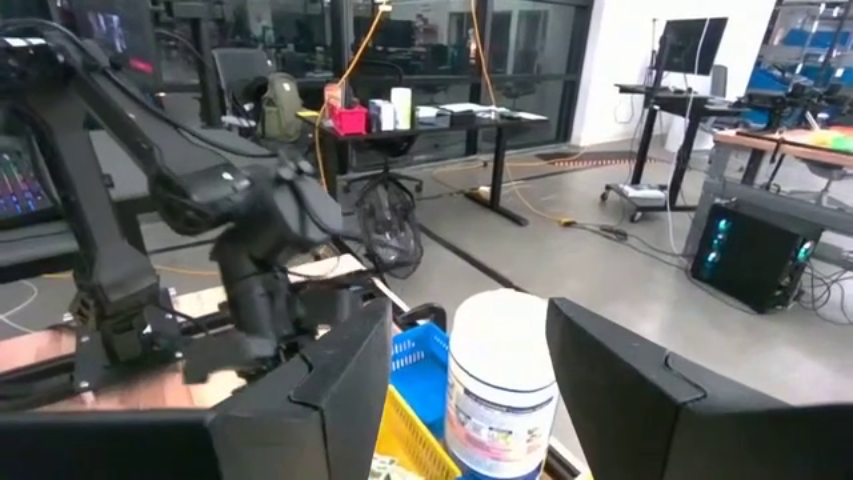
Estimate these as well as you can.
> For alignment with the white tub at (504, 374), would you move the gripper left or right?
right
> What's the remaining forward stroke to the white tub at (504, 374)?
approximately 196mm
